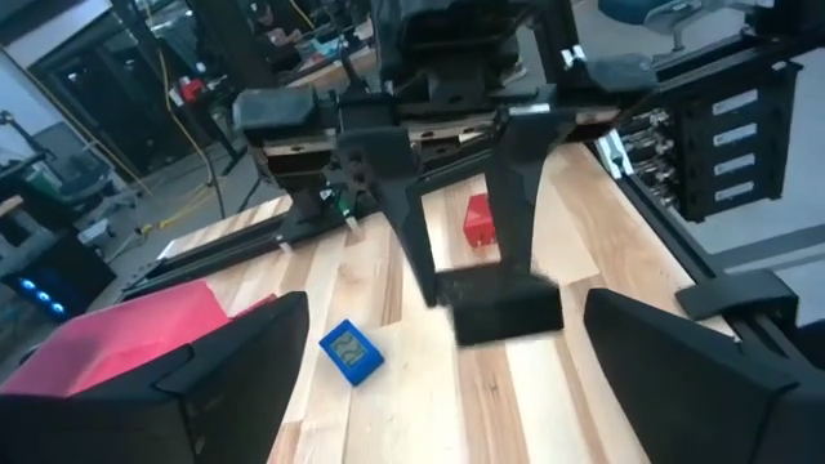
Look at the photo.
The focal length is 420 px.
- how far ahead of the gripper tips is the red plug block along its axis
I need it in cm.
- 30.1 centimetres
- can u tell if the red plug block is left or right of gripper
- Right
